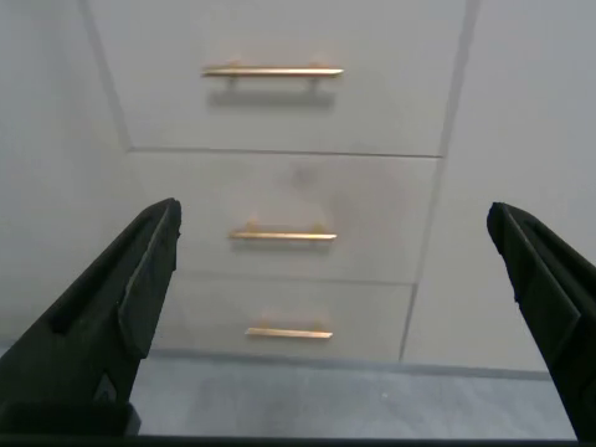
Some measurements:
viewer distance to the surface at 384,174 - 54.7 cm
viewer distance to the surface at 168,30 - 45.0 cm
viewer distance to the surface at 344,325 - 78.2 cm
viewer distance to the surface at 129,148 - 55.7 cm
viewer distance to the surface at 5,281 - 78.9 cm
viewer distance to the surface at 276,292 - 72.7 cm
